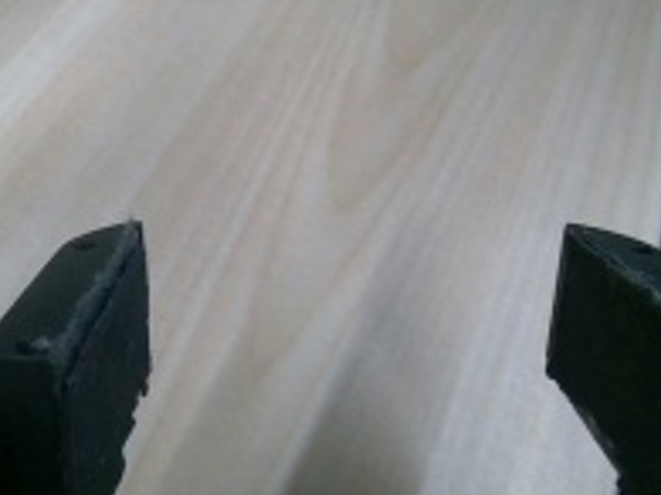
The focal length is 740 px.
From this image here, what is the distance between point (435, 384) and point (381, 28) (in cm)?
9.0

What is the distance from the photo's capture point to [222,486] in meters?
0.124

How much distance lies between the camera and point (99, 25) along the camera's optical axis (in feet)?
0.542

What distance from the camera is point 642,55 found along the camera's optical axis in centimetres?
19.5

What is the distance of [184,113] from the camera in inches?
6.23

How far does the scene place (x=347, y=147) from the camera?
6.40 inches

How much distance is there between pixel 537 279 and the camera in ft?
0.513

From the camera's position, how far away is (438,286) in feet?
0.495

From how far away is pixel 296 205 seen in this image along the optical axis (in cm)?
15.3

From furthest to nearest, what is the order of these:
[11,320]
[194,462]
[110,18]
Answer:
[110,18], [194,462], [11,320]

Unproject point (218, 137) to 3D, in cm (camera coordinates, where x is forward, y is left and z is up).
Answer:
(15.7, 2.4, 2.4)

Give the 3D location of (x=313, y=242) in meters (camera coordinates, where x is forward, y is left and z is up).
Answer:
(0.150, 0.004, 0.001)

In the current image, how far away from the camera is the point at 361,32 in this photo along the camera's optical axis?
18.0cm

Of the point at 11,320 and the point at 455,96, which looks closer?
the point at 11,320

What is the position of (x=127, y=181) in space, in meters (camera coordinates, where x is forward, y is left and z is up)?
(0.148, 0.042, 0.014)

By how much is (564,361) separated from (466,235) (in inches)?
2.40

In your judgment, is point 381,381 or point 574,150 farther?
point 574,150

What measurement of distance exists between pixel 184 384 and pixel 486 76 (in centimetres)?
10.5

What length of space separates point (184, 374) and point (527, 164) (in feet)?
0.298

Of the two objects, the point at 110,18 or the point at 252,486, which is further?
the point at 110,18

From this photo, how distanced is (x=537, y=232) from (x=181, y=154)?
7.8 centimetres

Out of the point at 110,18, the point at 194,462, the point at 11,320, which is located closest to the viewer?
the point at 11,320
